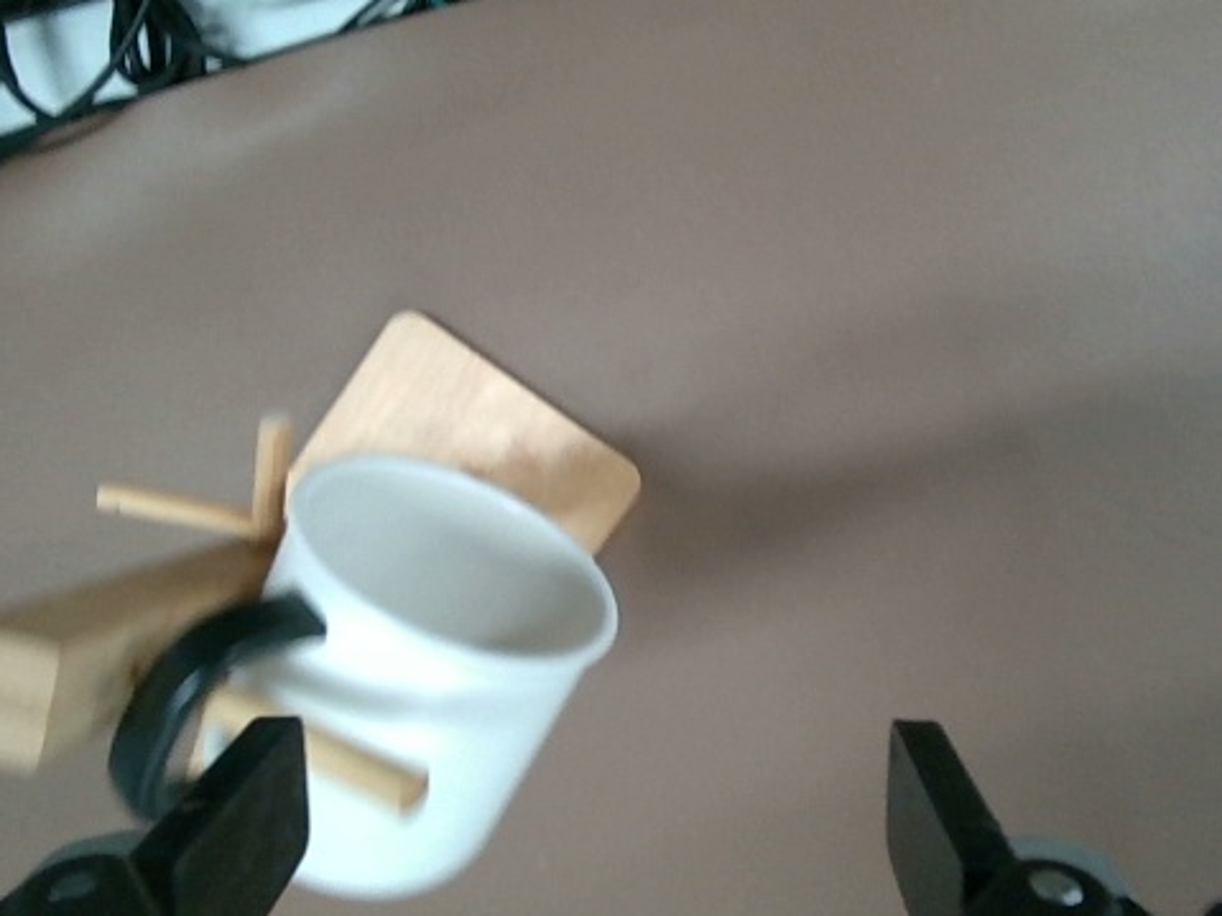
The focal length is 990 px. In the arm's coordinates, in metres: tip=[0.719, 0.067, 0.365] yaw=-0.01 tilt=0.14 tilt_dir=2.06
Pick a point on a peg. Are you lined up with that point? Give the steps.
Peg: at (363, 769)
Going straight down, the gripper lands at: (689, 539)
Error right in the picture ≈ -0.054 m
Error up in the picture ≈ -0.012 m
Picture right, in the arm's axes = (cos(yaw), sin(yaw)) = (cos(-0.01), sin(-0.01)) = (1.000, -0.010)
Picture up, in the arm's axes = (-sin(yaw), cos(yaw)) = (0.010, 1.000)
Move = error right · picture right + error up · picture up = -0.054 · (1.000, -0.010) + (-0.012) · (0.010, 1.000) = (-0.054, -0.011) m
Goal = tip + move = (0.719, 0.067) + (-0.054, -0.011) = (0.665, 0.056) m
Distance to move = √((-0.054)² + (-0.011)²) = 0.055 m
Lined up (within 0.02 m)? 0.055 ≥ 0.02, so no
